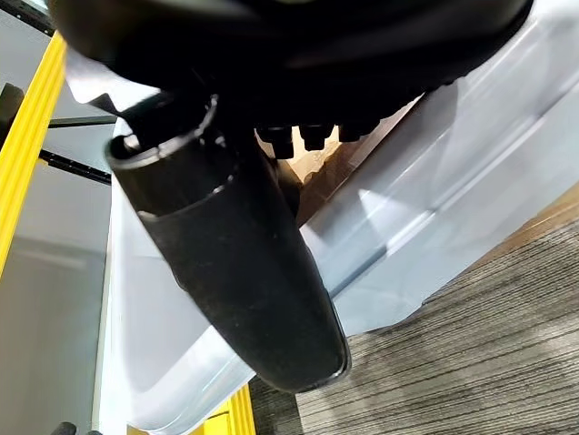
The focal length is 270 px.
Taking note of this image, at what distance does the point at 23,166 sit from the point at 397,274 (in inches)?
23.72

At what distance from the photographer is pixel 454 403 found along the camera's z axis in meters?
0.429

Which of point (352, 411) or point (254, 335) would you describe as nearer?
point (254, 335)

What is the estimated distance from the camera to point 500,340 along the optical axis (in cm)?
41.5

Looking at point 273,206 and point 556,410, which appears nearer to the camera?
point 273,206

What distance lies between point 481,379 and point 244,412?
0.413m

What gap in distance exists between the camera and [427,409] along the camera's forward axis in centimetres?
44.9

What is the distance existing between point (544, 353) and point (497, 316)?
7.0 centimetres

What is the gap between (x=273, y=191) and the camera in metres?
0.075

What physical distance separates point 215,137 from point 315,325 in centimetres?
7.3

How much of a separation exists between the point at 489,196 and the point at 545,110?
0.155ft

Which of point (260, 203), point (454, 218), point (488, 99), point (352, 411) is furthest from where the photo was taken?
point (352, 411)

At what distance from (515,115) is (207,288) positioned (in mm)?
130

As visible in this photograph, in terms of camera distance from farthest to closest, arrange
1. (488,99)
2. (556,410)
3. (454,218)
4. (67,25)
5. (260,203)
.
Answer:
(556,410) > (454,218) > (488,99) > (260,203) > (67,25)

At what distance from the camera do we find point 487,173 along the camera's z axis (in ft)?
0.408

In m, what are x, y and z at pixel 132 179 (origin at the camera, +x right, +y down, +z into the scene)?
(-0.036, -0.009, 0.062)

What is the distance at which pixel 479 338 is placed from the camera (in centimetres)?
43.3

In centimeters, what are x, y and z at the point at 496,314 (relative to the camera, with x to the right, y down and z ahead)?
(32.7, 15.3, 42.7)

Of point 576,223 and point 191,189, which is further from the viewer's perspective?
point 576,223

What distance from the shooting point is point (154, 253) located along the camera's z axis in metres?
0.241

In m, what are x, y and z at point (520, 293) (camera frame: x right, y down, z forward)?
(0.354, 0.116, 0.415)

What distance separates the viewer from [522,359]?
0.392 m

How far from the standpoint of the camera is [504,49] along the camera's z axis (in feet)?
0.297
